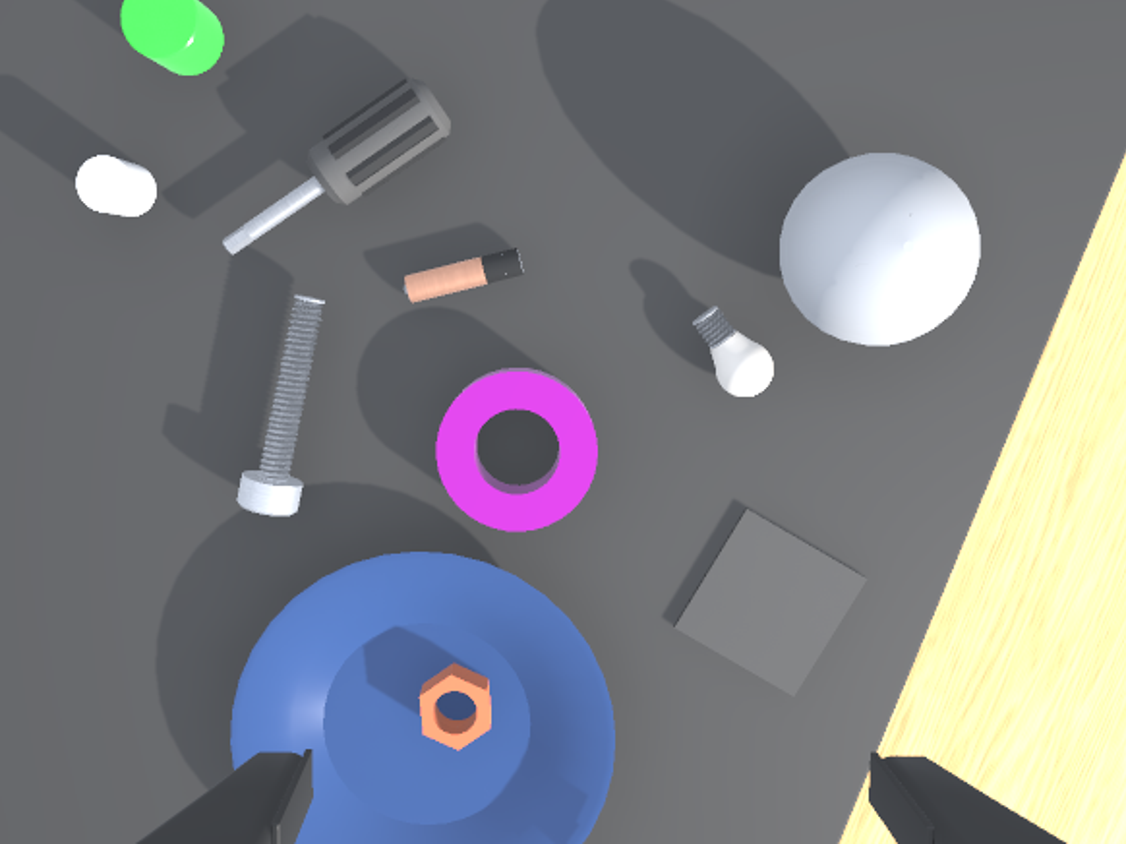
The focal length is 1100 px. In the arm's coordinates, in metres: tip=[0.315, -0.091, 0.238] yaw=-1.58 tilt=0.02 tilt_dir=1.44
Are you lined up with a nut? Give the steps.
Nut: pixel (447, 726)
Spot straight below the gripper: (554, 439)
Offset right in the picture ≈ -0.040 m
Offset up in the picture ≈ -0.110 m
Picture right, in the arm's axes = (cos(yaw), sin(yaw)) = (cos(-1.58), sin(-1.58)) = (-0.009, -1.000)
Picture up, in the arm's axes = (-sin(yaw), cos(yaw)) = (1.000, -0.009)
Move = offset right × picture right + offset up × picture up = -0.040 × (-0.009, -1.000) + (-0.110) × (1.000, -0.009) = (-0.110, 0.041) m
New position = tip + move = (0.315, -0.091) + (-0.110, 0.041) = (0.205, -0.050) m
Distance to move = √((-0.110)² + 0.041²) = 0.117 m
Lined up (within 0.02 m)? 0.117 ≥ 0.02, so no
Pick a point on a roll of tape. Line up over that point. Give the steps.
Roll of tape: pixel (496, 494)
Spot straight below the gripper: (554, 439)
Offset right in the picture ≈ -0.022 m
Offset up in the picture ≈ -0.018 m
Picture right, in the arm's axes = (cos(yaw), sin(yaw)) = (cos(-1.58), sin(-1.58)) = (-0.009, -1.000)
Picture up, in the arm's axes = (-sin(yaw), cos(yaw)) = (1.000, -0.009)
Move = offset right × picture right + offset up × picture up = -0.022 × (-0.009, -1.000) + (-0.018) × (1.000, -0.009) = (-0.018, 0.022) m
New position = tip + move = (0.315, -0.091) + (-0.018, 0.022) = (0.297, -0.069) m
Distance to move = √((-0.018)² + 0.022²) = 0.028 m
Already lined up (within 0.02 m)? 0.028 ≥ 0.02, so no
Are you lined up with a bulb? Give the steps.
Bulb: pixel (734, 355)
Spot straight below the gripper: (554, 439)
Offset right in the picture ≈ 0.065 m
Offset up in the picture ≈ 0.034 m
Picture right, in the arm's axes = (cos(yaw), sin(yaw)) = (cos(-1.58), sin(-1.58)) = (-0.009, -1.000)
Picture up, in the arm's axes = (-sin(yaw), cos(yaw)) = (1.000, -0.009)
Move = offset right × picture right + offset up × picture up = 0.065 × (-0.009, -1.000) + 0.034 × (1.000, -0.009) = (0.033, -0.065) m
New position = tip + move = (0.315, -0.091) + (0.033, -0.065) = (0.348, -0.156) m
Distance to move = √(0.033² + (-0.065)²) = 0.073 m
Lined up (within 0.02 m)? 0.073 ≥ 0.02, so no
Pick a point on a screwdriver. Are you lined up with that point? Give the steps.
Screwdriver: pixel (360, 153)
Spot straight below the gripper: (554, 439)
Offset right in the picture ≈ -0.070 m
Offset up in the picture ≈ 0.105 m
Picture right, in the arm's axes = (cos(yaw), sin(yaw)) = (cos(-1.58), sin(-1.58)) = (-0.009, -1.000)
Picture up, in the arm's axes = (-sin(yaw), cos(yaw)) = (1.000, -0.009)
Move = offset right × picture right + offset up × picture up = -0.070 × (-0.009, -1.000) + 0.105 × (1.000, -0.009) = (0.106, 0.069) m
New position = tip + move = (0.315, -0.091) + (0.106, 0.069) = (0.421, -0.022) m
Distance to move = √(0.106² + 0.069²) = 0.126 m
Lined up (within 0.02 m)? 0.126 ≥ 0.02, so no
